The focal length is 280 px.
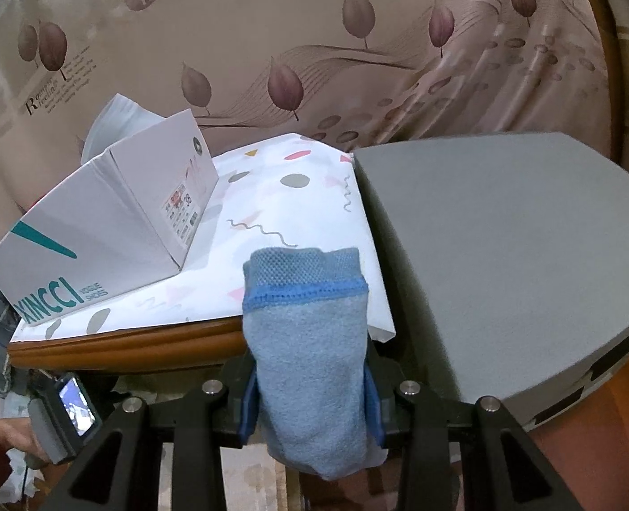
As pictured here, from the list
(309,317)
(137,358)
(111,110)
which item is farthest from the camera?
(111,110)

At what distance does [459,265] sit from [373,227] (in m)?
0.12

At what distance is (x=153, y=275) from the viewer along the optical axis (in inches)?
7.63

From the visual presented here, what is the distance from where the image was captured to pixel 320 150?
1.182 feet

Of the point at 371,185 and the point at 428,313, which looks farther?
the point at 371,185

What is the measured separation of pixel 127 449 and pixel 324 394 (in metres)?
0.06

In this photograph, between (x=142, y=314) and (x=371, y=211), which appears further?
(x=371, y=211)

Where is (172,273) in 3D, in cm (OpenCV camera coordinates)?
(-11.2, 1.4, 19.7)

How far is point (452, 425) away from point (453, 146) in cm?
39.7

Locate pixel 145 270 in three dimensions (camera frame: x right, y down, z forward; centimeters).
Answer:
(-13.4, 1.1, 18.9)

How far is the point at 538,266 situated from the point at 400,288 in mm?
115

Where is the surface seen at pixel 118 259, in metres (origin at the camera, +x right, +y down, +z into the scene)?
(-0.156, 0.002, 0.178)

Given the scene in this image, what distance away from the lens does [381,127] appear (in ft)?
1.41

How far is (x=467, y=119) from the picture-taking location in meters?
0.40

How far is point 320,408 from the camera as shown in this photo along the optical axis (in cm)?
8.2

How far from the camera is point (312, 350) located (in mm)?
84

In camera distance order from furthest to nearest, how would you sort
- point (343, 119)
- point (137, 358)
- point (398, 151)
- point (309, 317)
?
point (343, 119), point (398, 151), point (137, 358), point (309, 317)

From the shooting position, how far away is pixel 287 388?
83mm

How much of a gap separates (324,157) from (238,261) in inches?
8.30

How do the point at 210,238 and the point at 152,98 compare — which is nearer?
the point at 210,238

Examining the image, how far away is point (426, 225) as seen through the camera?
0.23 meters

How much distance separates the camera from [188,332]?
152 millimetres

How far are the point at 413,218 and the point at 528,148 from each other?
0.29 metres
